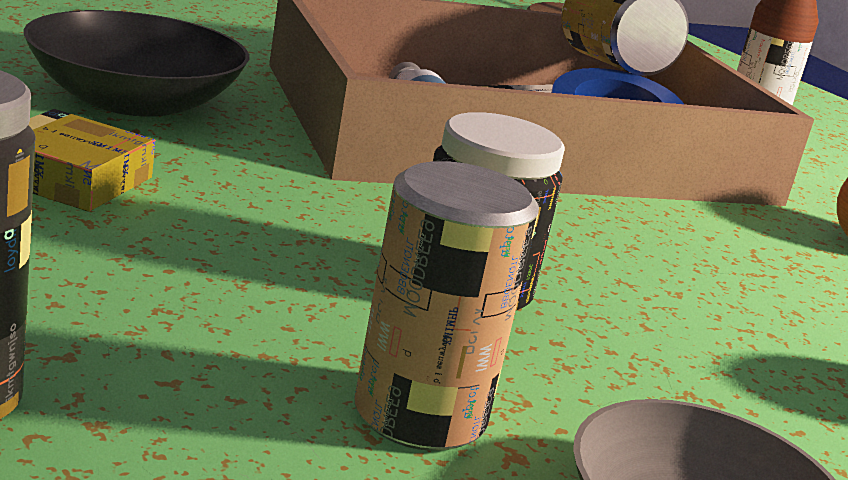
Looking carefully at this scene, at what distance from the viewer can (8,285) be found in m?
0.480

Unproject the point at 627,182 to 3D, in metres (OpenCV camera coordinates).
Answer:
(0.156, -0.044, 0.906)

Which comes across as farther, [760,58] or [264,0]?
[264,0]

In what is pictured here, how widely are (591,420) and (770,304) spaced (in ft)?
0.909

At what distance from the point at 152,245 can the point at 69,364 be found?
14.1 centimetres

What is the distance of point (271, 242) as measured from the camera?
2.377 ft

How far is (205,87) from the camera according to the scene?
33.74 inches

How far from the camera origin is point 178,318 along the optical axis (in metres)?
0.621

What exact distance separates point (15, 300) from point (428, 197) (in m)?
0.177

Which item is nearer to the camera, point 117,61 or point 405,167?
point 405,167

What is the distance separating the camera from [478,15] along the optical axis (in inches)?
42.64

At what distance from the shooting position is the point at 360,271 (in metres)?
0.710

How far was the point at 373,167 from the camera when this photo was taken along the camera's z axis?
839mm

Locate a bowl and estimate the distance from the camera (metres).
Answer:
(135, 55), 0.959 metres

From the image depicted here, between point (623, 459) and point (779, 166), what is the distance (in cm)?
45.8

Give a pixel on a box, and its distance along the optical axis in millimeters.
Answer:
(87, 159), 719 millimeters

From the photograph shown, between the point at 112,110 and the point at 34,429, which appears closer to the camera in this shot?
the point at 34,429

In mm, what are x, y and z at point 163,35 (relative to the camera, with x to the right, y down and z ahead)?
(-213, -167, 967)

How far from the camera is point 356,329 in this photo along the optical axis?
0.644 m
